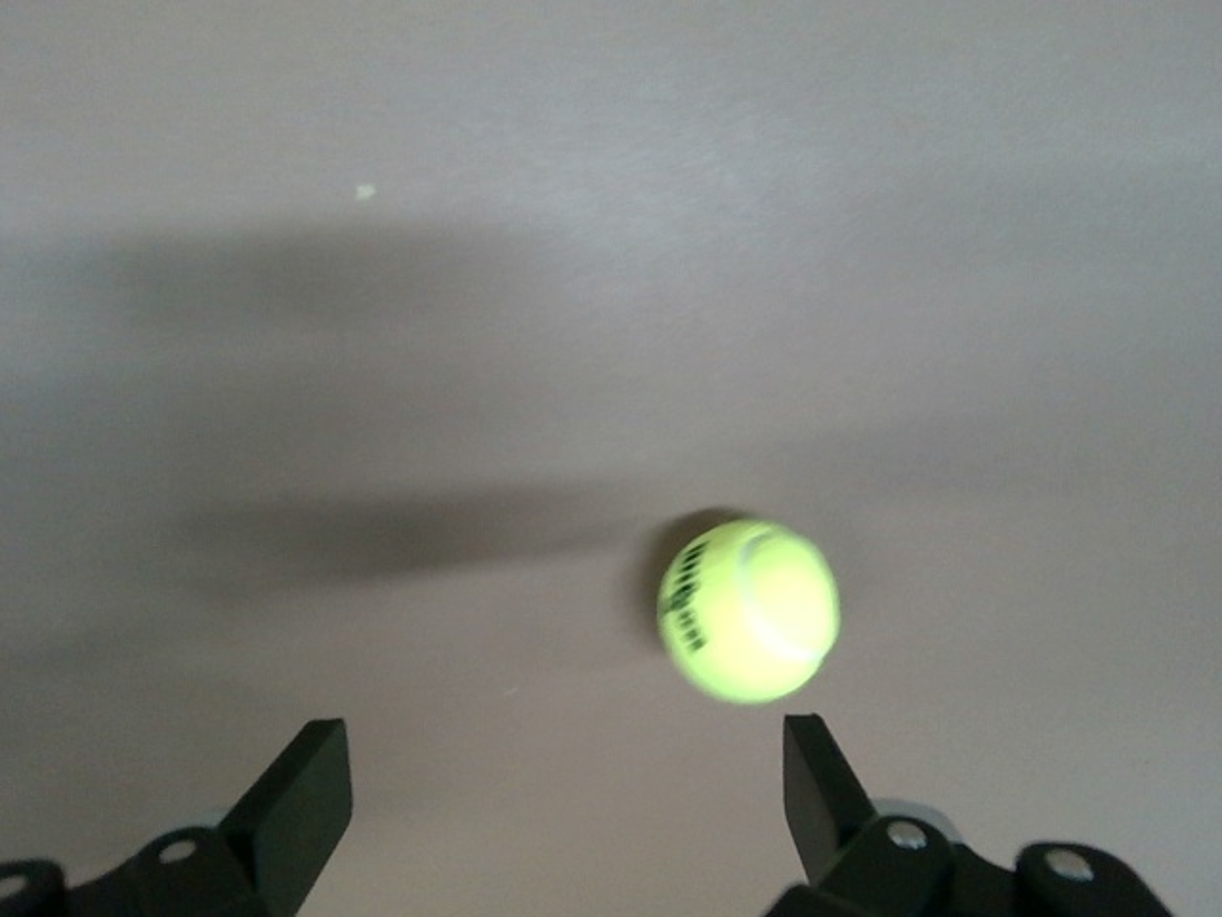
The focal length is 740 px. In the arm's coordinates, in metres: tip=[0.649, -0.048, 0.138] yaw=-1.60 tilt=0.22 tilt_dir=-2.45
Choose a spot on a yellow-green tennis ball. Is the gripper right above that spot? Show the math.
Yellow-green tennis ball: pixel (749, 602)
Going straight down, the gripper lands at: (533, 517)
Offset right in the picture ≈ 0.072 m
Offset up in the picture ≈ -0.018 m
Picture right, in the arm's axes = (cos(yaw), sin(yaw)) = (cos(-1.60), sin(-1.60)) = (-0.029, -1.000)
Picture up, in the arm's axes = (-sin(yaw), cos(yaw)) = (1.000, -0.029)
Move = offset right · picture right + offset up · picture up = 0.072 · (-0.029, -1.000) + (-0.018) · (1.000, -0.029) = (-0.020, -0.071) m
Target = tip + move = (0.649, -0.048) + (-0.020, -0.071) = (0.629, -0.119) m
Distance to move = √((-0.020)² + (-0.071)²) = 0.074 m
Lined up (within 0.02 m)? 0.074 ≥ 0.02, so no
